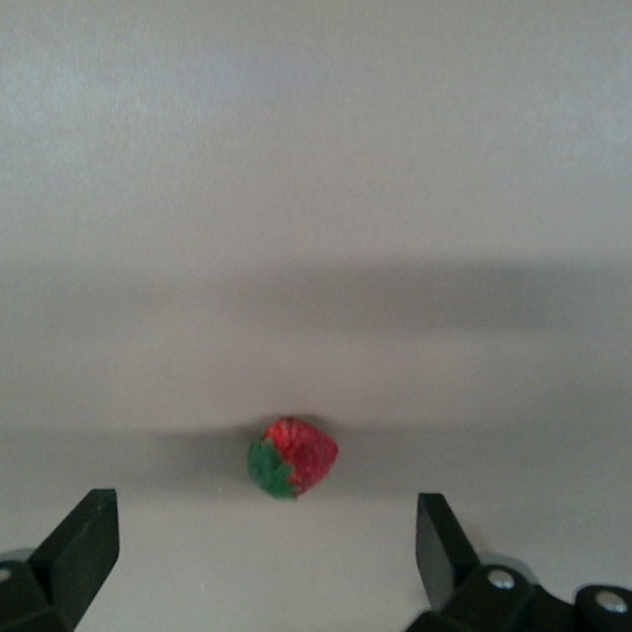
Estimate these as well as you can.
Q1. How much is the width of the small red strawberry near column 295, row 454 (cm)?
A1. about 3.3 cm

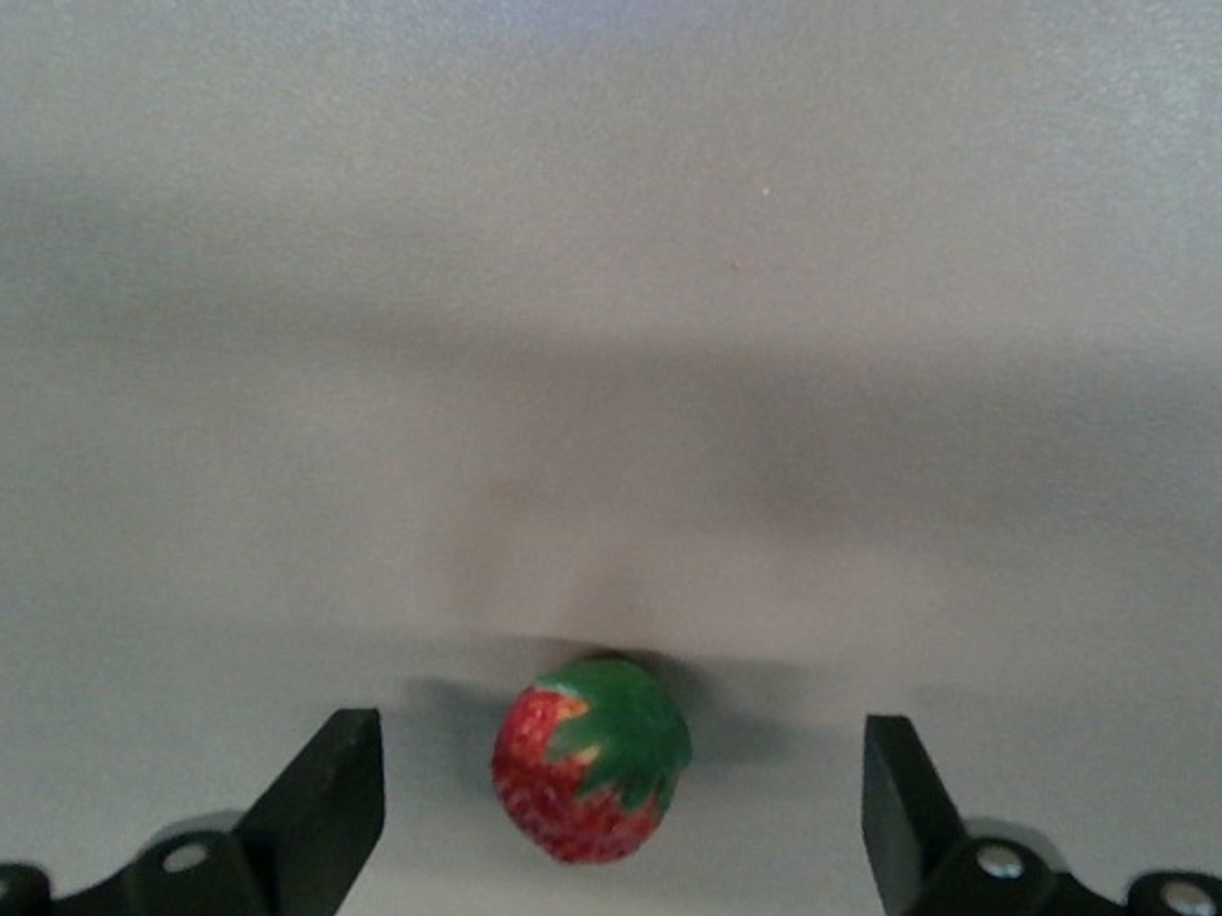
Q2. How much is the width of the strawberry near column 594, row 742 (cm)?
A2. about 3.1 cm

